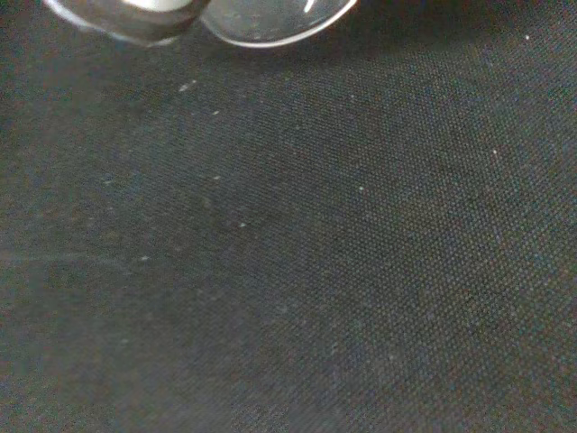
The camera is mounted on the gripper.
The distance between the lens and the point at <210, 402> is 100 millimetres.
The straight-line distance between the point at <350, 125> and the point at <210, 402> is 65 millimetres.
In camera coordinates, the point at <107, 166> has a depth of 137 millimetres.
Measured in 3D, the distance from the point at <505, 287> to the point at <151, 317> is 68 millimetres.
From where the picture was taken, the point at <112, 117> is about 146 millimetres away.
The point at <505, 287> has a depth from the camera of 96 millimetres.
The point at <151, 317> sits 112 millimetres from the camera.
